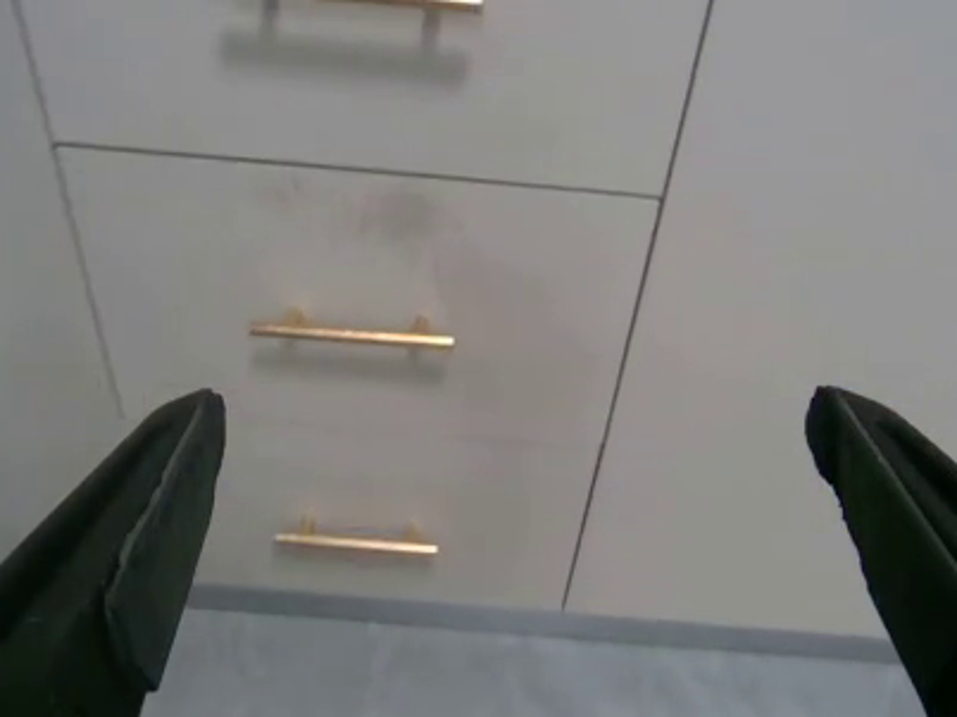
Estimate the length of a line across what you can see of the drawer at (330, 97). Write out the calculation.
Physical size: about 40.5 cm
Edges: (46, 97), (684, 97)
Size in the image = 684 - 46 = 638 px
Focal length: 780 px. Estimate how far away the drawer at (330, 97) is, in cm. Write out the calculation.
Depth = focal length * physical size / size in the image = 780 * 40.5 / 638 = 49.5 cm
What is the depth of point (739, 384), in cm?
64.0
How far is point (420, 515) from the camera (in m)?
0.738
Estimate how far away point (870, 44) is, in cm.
47.3
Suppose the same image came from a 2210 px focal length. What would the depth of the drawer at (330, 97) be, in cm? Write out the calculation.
Depth = focal length * physical size / size in the image = 2210 * 40.5 / 638 = 140.3 cm
